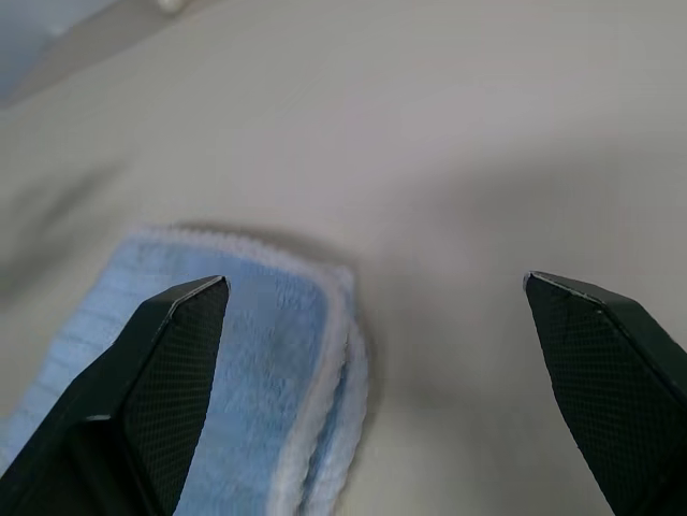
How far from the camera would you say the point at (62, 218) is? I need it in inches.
Maybe 13.9 in.
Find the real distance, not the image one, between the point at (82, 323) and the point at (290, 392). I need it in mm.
Around 138 mm, point to point.
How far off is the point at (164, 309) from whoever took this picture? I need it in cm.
Depth: 7.3 cm.
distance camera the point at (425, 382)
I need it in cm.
Looks like 13.9 cm.
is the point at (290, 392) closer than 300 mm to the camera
yes
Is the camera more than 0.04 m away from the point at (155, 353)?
yes
